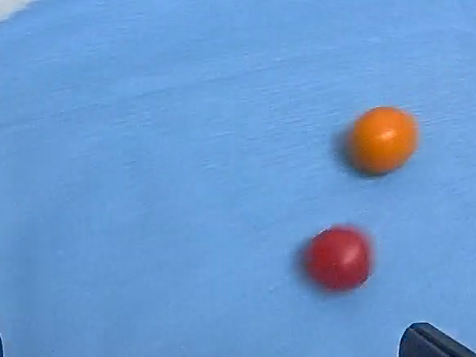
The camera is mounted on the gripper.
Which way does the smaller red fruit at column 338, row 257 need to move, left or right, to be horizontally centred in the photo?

left

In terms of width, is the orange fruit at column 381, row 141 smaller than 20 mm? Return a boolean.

false

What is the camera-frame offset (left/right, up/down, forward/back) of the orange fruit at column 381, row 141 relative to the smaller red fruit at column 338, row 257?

30 mm to the right / 56 mm up / 33 mm forward

